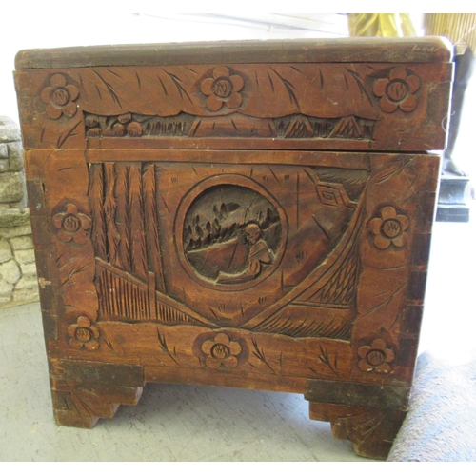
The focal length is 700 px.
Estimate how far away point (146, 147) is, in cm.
83.1
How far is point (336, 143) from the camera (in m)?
0.802
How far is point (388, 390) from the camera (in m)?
0.855
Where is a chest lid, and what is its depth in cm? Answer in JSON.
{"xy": [236, 94], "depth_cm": 80.2}
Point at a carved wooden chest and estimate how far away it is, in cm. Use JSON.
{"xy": [236, 221], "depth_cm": 84.3}
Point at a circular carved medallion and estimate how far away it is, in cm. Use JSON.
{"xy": [229, 232], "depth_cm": 84.7}
